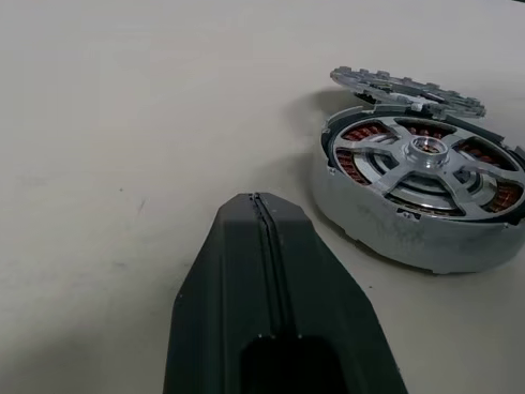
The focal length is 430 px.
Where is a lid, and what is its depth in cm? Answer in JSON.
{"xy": [384, 89], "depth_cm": 23.4}
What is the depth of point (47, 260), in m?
0.154
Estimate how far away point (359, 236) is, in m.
0.160
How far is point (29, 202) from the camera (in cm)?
18.0
